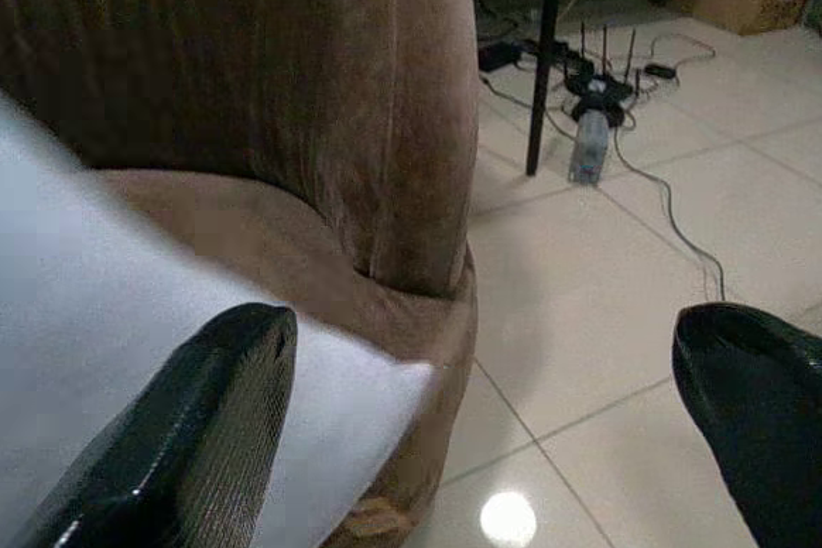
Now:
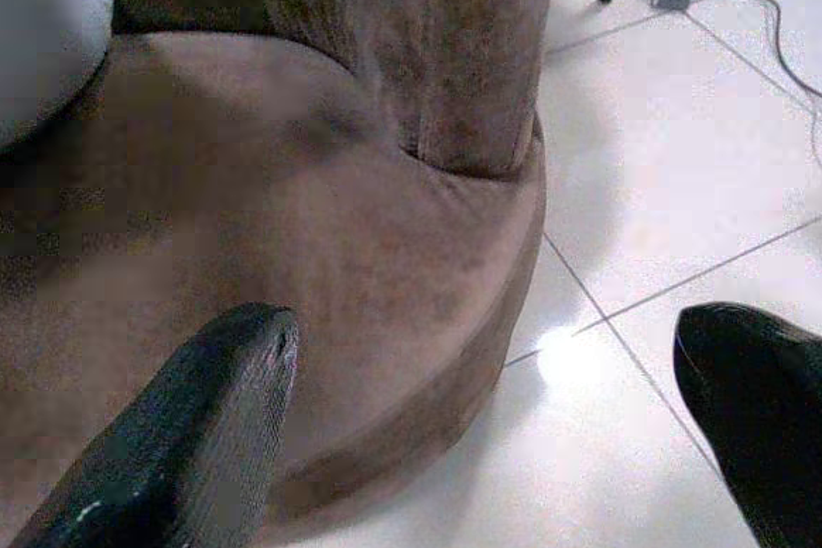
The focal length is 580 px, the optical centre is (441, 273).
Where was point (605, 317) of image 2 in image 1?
[535, 439]
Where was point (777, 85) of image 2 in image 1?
[673, 246]
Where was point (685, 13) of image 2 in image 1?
[596, 187]
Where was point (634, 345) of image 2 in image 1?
[563, 466]
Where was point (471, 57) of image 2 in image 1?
[415, 195]
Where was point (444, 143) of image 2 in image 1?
[392, 264]
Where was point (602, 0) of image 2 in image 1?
[528, 174]
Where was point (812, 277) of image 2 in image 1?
hidden
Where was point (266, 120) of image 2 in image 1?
[241, 242]
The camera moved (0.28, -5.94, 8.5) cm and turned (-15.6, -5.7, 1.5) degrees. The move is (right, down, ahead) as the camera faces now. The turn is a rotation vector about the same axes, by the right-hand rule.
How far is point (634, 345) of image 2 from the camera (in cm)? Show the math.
Match in image 1: (563, 466)
Lens distortion: small
Without the rotation = (563, 466) rotated by (15.6, 5.7, -1.5) degrees = (620, 300)
Parallax in y = 300 - 345 = -45 px
Pixels from centre = 300 - 273 = 27 px
Depth = (focal length × move down - pixels from centre × move ahead) / parallax = (580 × (-5.94) - 27 × 8.5) / (-45) = (-3445.2 - 229.5) / (-45) = -3674.7 / (-45) = 81.7 cm
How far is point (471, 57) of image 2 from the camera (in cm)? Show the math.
Match in image 1: (415, 195)
Lens distortion: small
Without the rotation = (415, 195) rotated by (15.6, 5.7, -1.5) degrees = (469, 24)
Parallax in y = 24 - 57 = -33 px
Pixels from centre = 24 - 273 = -249 px
Depth = (focal length × move down - pixels from centre × move ahead) / parallax = (580 × (-5.94) - (-249) × 8.5) / (-33) = (-3445.2 - (-2116.5)) / (-33) = -1328.7 / (-33) = 40.3 cm
